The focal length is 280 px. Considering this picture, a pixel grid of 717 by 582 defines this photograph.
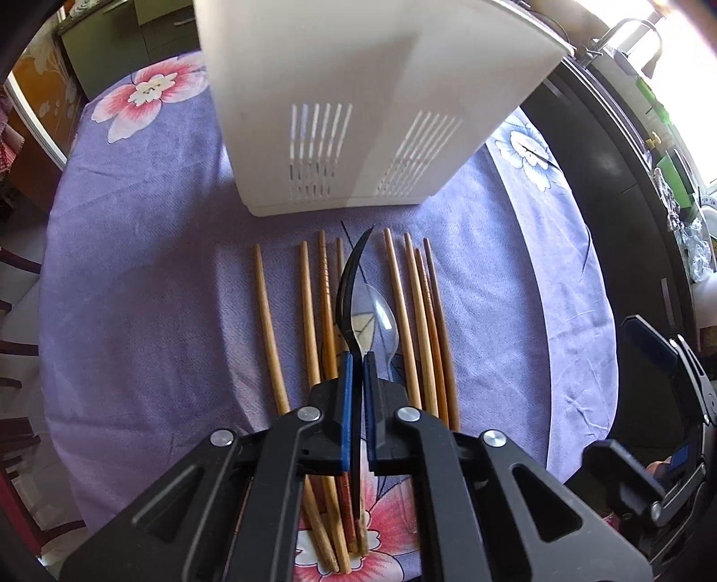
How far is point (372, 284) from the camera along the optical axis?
6.96 inches

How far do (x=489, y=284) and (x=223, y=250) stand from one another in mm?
193

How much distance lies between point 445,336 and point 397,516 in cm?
13.4

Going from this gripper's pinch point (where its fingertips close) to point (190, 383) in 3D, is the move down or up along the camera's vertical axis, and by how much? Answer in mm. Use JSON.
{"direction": "down", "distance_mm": 20}

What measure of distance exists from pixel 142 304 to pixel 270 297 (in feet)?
0.298

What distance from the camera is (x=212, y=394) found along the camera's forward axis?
14.0 cm

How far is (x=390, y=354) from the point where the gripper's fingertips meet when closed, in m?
0.043

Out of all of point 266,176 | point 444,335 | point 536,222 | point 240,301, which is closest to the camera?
point 266,176

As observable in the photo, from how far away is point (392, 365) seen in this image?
16.8cm

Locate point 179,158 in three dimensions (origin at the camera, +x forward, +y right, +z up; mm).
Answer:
(168, -141, 108)

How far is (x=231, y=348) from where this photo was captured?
0.487 feet

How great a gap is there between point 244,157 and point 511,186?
0.249m

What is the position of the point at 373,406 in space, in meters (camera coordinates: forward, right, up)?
(0.083, 0.005, -0.036)

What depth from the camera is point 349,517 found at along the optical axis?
136 millimetres

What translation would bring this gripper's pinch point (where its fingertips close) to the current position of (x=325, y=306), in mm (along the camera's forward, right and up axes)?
(34, -18, 27)

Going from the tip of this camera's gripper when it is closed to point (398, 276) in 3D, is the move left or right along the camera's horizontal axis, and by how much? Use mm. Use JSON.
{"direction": "right", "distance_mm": 28}

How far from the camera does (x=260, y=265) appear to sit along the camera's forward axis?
16.2 cm

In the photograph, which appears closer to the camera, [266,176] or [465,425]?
[266,176]

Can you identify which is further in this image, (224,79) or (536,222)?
(536,222)

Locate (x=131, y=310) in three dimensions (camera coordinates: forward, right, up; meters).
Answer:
(0.138, -0.149, -0.012)

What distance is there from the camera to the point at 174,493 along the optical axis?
43 mm

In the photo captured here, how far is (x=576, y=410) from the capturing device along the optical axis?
0.638 feet

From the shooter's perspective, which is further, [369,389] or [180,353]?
[180,353]

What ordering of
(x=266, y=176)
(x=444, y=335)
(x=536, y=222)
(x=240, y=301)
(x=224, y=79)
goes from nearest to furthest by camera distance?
1. (x=224, y=79)
2. (x=266, y=176)
3. (x=240, y=301)
4. (x=444, y=335)
5. (x=536, y=222)

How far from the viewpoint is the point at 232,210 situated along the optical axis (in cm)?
16.7

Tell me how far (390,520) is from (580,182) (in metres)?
0.766

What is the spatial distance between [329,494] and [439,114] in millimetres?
215
